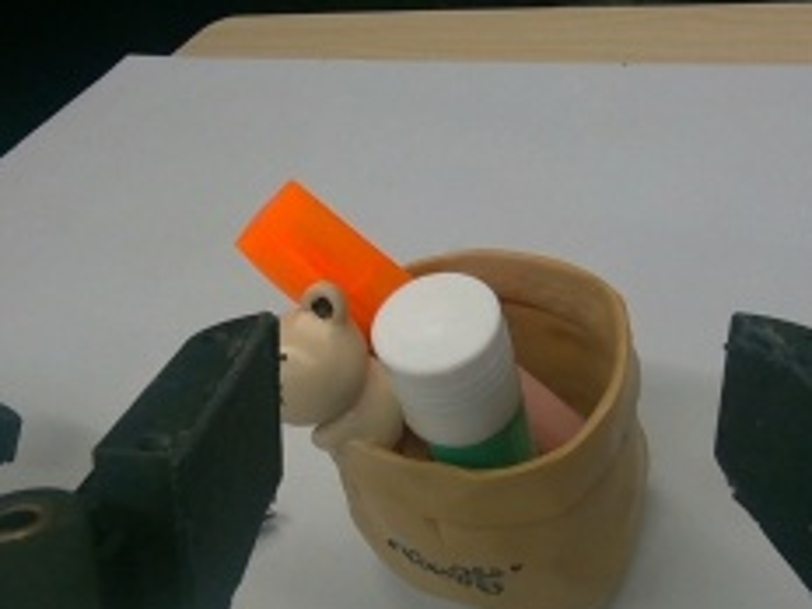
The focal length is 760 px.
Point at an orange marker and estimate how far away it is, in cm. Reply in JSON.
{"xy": [316, 257], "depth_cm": 17.2}
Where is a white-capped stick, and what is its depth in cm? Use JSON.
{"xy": [446, 351], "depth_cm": 14.0}
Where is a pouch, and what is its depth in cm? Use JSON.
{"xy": [516, 481], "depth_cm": 15.3}
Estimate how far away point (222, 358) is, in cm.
8.6
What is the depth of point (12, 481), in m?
0.301
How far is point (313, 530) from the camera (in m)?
0.247
